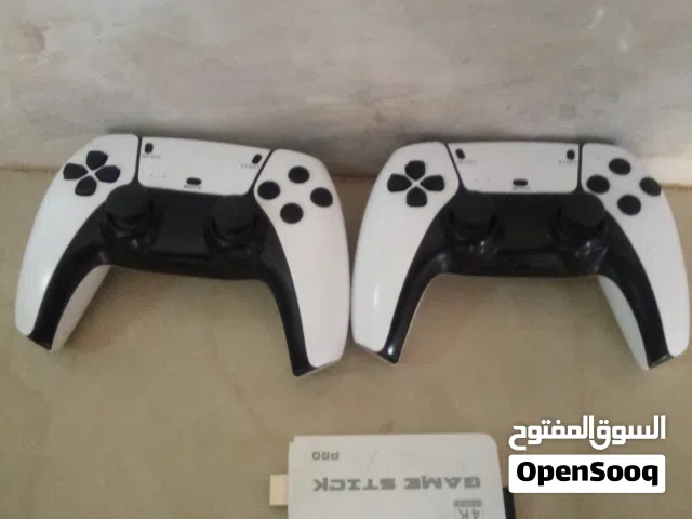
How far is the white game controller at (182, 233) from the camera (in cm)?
32.7
